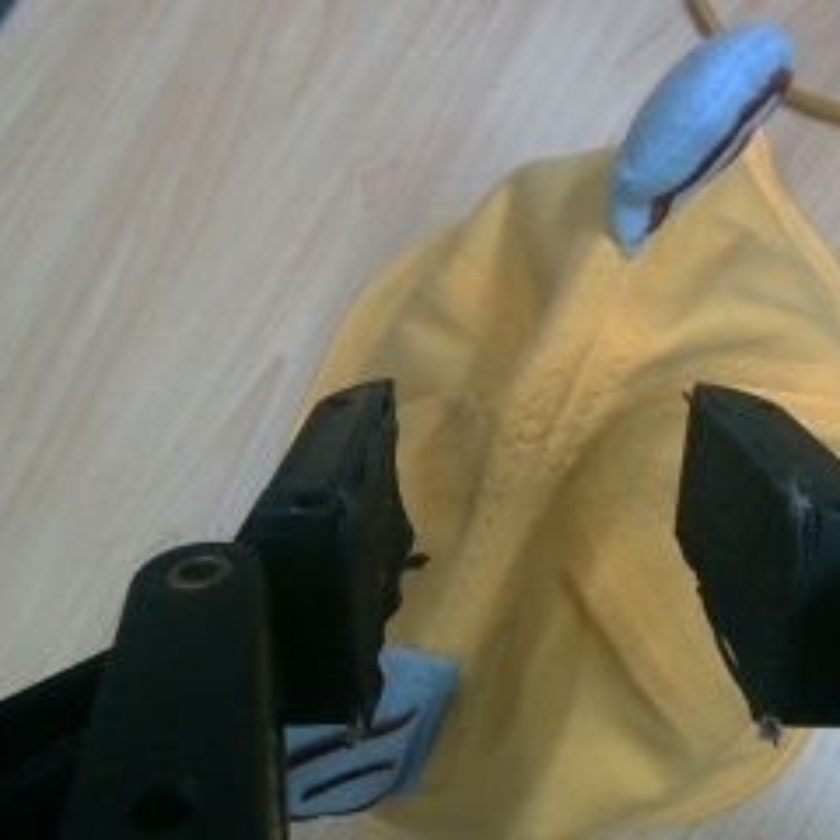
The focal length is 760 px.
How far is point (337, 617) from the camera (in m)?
0.08
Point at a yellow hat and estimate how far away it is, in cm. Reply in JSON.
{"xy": [540, 337], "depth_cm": 12.3}
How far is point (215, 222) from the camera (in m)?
0.29
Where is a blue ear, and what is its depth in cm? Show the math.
Position in the image: (712, 103)
Edges: (649, 98), (731, 163)
Size in pixels = √((731 - 649)² + (163 - 98)²) = 105 px
Physical size ≈ 1.6 cm
Distance from the camera = focal length · physical size / size in pixels = 760 · 1.6 / 105 = 11.6 cm
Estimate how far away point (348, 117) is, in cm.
28.8
